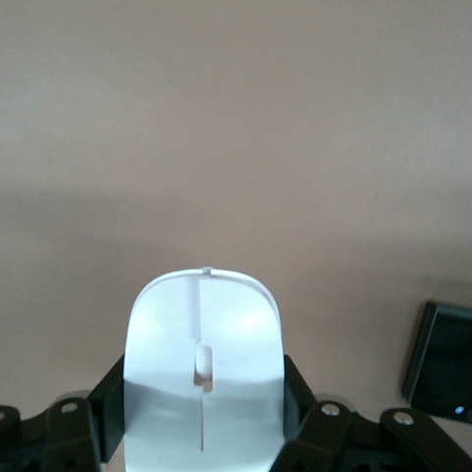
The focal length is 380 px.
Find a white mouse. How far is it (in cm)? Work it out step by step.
Location: (204, 372)
Endpoints: (124, 370), (283, 370)
Size in pixels = 283 - 124 = 159 px
Actual size ≈ 5.5 cm
Depth = focal length × actual size / size in pixels = 380 × 5.5 / 159 = 13.1 cm
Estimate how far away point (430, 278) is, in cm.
27.5
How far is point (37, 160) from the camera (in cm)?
28.7
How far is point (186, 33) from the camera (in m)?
0.26
